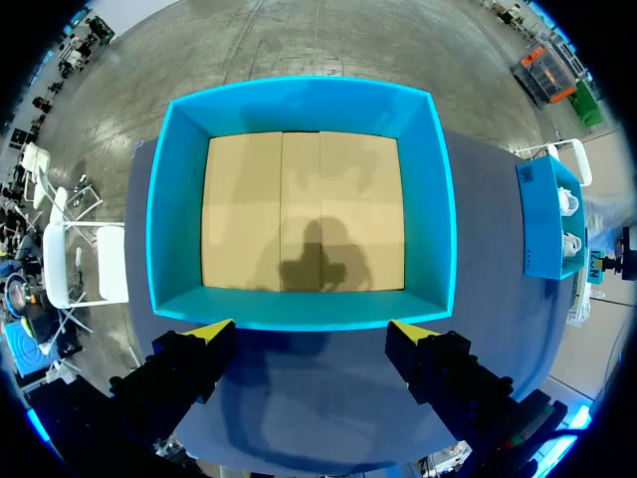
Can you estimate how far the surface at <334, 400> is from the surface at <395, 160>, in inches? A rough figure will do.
19 inches
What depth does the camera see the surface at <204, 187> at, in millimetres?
332 millimetres
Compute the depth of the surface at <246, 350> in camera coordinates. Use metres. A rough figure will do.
0.34 metres
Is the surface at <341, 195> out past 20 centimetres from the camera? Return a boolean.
true
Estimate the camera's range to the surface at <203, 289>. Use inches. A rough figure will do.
12 inches
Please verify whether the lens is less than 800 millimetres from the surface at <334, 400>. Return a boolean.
true
